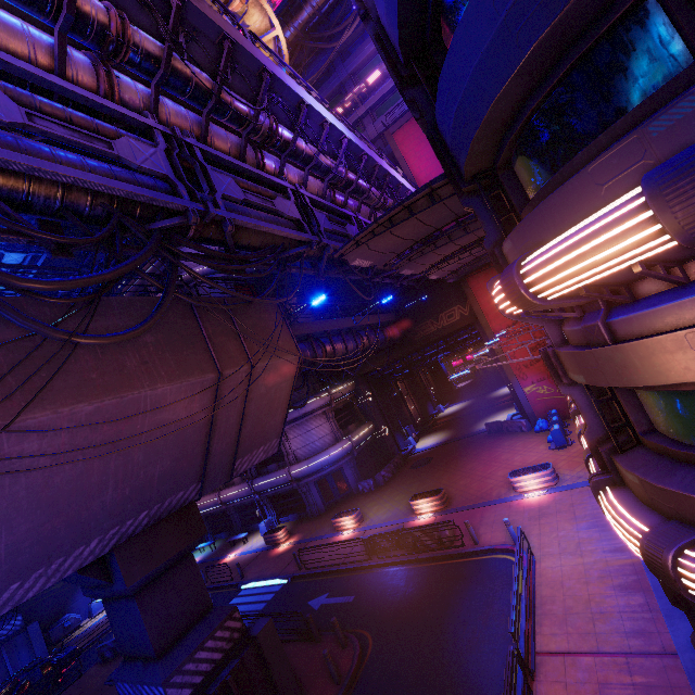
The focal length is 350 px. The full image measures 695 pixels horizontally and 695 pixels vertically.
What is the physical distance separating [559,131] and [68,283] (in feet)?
26.9

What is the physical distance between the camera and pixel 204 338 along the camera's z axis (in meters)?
11.1

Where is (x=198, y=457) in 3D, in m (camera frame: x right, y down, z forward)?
(-4.95, 3.65, 11.52)

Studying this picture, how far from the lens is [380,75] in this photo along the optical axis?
35.5 metres

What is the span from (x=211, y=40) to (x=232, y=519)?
36484mm

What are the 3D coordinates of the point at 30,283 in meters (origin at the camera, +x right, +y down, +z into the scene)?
(-4.91, -0.98, 5.39)

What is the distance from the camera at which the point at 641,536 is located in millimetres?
5535

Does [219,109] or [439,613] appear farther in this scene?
[439,613]

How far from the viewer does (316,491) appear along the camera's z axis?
29562mm

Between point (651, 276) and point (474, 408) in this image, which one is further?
point (474, 408)

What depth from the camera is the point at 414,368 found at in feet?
121

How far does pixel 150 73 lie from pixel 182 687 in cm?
1617

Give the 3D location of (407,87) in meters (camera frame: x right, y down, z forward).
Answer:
(1.43, -6.19, 8.27)

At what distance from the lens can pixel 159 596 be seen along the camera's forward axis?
10.5 meters

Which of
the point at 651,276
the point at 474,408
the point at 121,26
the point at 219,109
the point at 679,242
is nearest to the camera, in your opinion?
the point at 679,242

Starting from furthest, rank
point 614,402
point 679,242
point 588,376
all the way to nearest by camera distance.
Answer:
1. point 614,402
2. point 588,376
3. point 679,242

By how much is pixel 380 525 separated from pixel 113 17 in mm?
24269

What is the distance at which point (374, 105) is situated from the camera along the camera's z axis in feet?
120

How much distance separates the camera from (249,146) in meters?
11.9

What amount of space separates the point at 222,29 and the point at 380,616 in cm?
2032

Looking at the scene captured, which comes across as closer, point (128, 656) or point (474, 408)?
point (128, 656)

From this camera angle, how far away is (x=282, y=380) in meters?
14.3

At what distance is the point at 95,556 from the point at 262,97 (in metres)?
14.0
